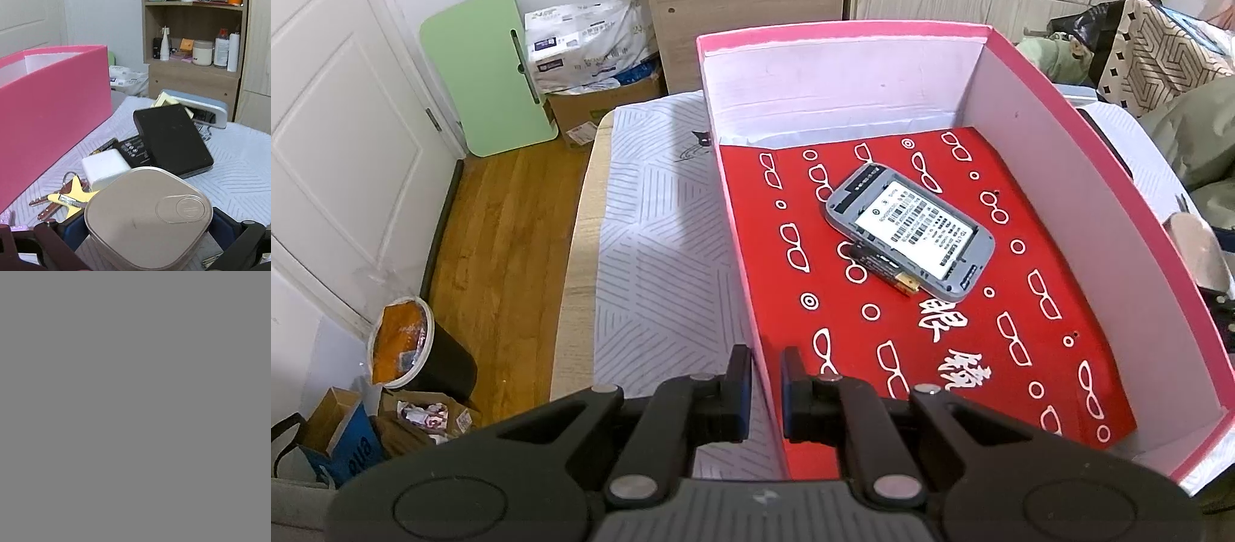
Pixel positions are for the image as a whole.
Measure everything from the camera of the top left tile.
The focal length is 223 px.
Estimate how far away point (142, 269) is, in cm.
8.5
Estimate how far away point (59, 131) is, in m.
0.24
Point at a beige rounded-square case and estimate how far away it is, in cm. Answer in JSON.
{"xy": [147, 220], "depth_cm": 10.5}
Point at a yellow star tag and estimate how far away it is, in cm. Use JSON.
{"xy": [73, 196], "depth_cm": 18.8}
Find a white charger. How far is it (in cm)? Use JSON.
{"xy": [105, 171], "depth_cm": 19.8}
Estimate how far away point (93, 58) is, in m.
0.25
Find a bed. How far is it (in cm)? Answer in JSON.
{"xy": [254, 164], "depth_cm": 23.9}
